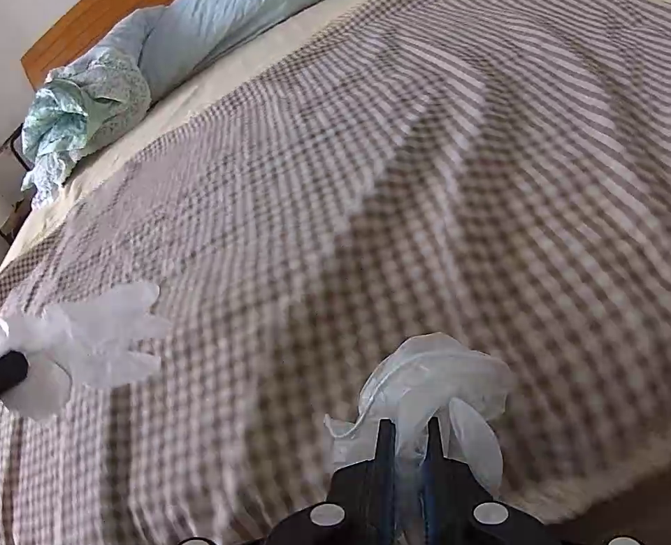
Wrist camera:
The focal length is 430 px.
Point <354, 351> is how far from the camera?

Roughly 22.9 centimetres.

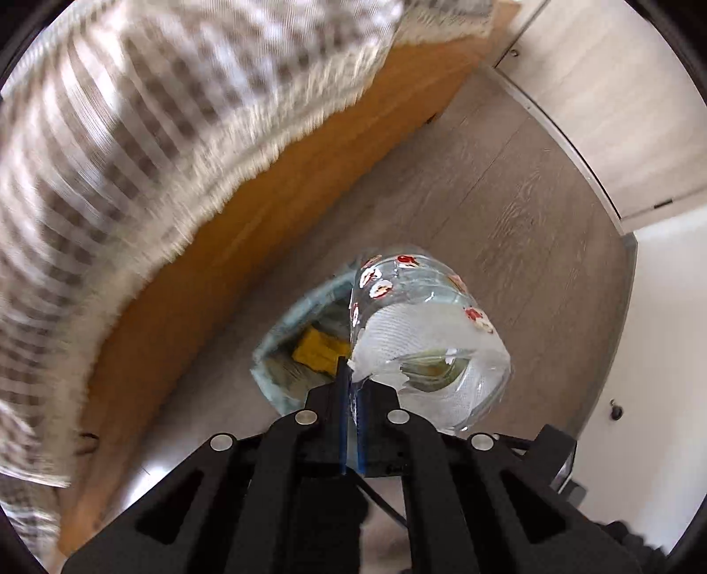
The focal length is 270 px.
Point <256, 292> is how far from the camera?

Roughly 49.7 centimetres.

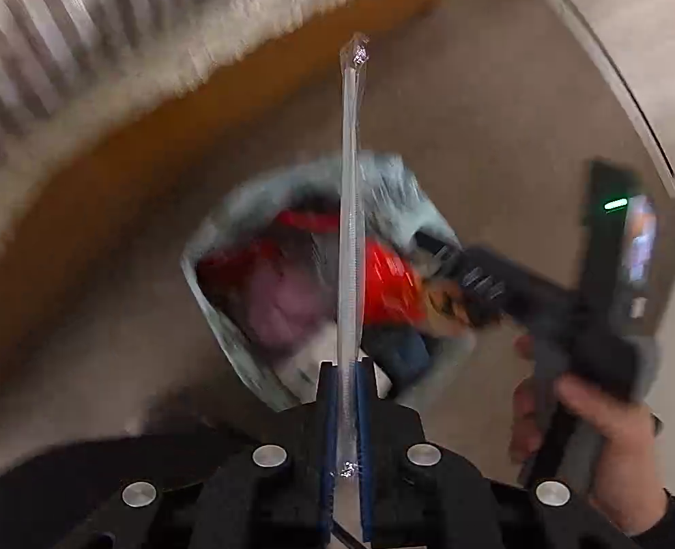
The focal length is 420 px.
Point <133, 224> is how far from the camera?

Roughly 53.6 centimetres.

